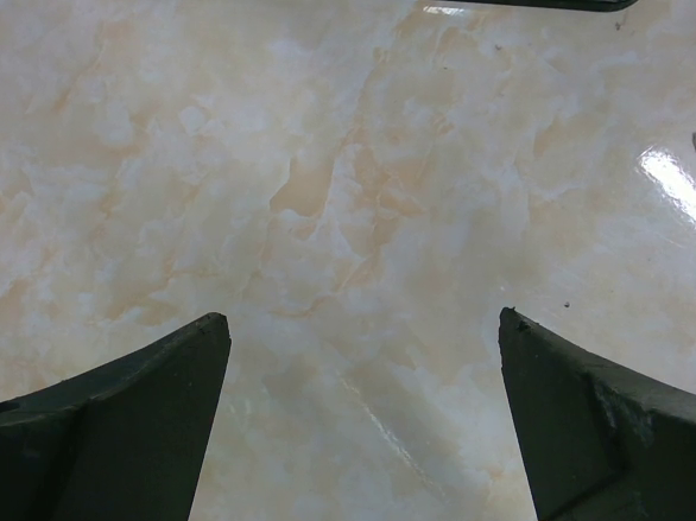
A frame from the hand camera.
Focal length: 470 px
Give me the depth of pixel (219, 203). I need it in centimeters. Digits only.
26.1
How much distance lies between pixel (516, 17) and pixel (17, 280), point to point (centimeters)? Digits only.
32.8
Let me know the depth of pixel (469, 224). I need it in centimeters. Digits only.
22.8
